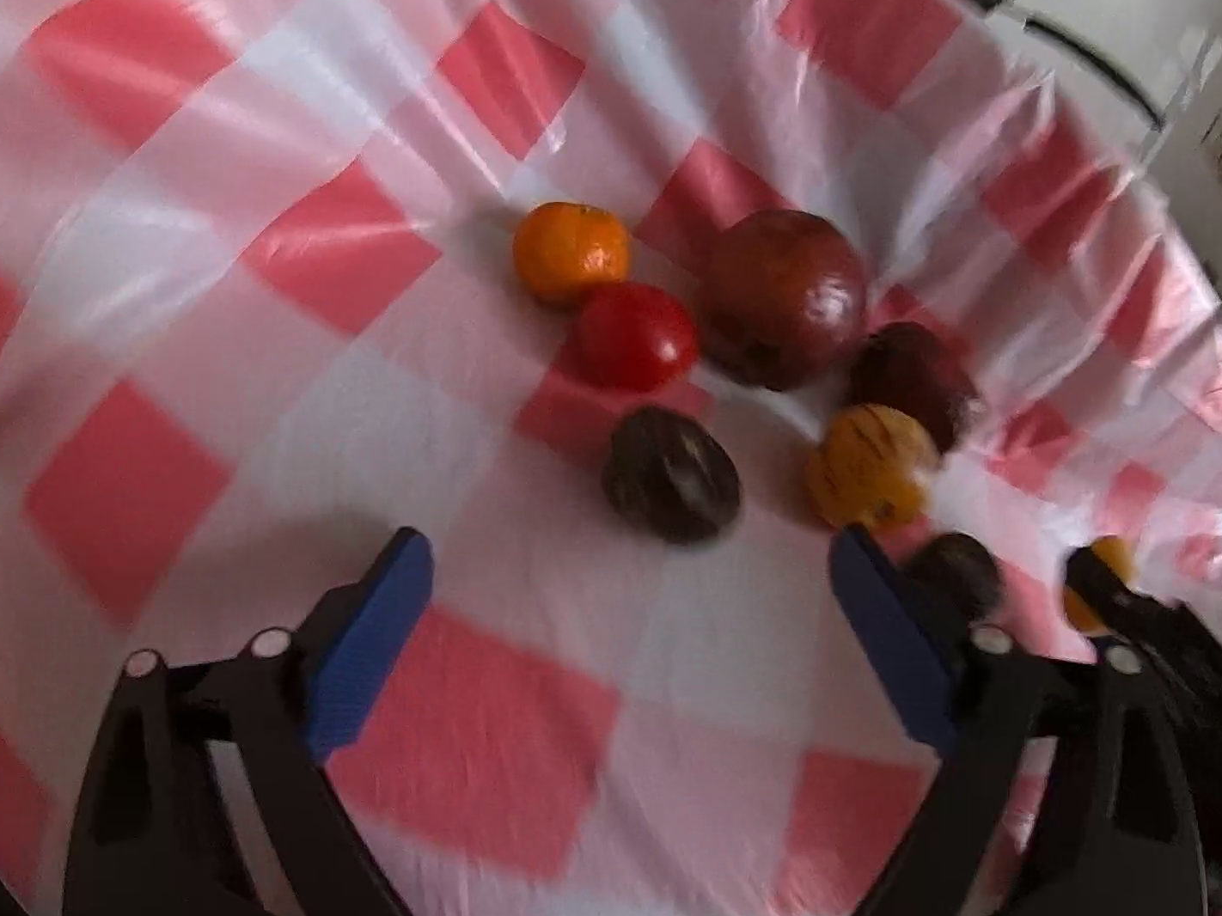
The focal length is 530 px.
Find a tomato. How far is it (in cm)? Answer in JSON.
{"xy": [633, 333], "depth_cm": 16.1}
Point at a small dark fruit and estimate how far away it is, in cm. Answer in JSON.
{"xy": [671, 481], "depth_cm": 12.8}
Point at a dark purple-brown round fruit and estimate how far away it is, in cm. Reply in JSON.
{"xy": [781, 295], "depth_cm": 17.3}
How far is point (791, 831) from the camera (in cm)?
10.2
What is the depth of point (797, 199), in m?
0.21
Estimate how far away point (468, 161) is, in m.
0.18
